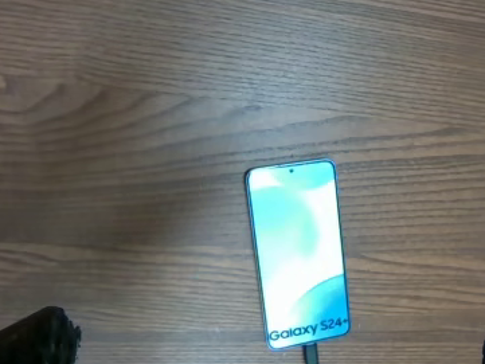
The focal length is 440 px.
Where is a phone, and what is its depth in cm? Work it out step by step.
Pixel: (292, 190)
Opposite edges: (289, 164), (311, 343)
Size in the image = √((311 − 289)² + (343 − 164)²) = 180 px
True size ≈ 15.8 cm
Distance from the camera = focal length × true size ÷ size in the image = 440 × 15.8 ÷ 180 = 38.6 cm
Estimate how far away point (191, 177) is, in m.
0.351
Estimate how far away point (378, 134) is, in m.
0.380
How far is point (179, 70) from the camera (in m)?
0.339
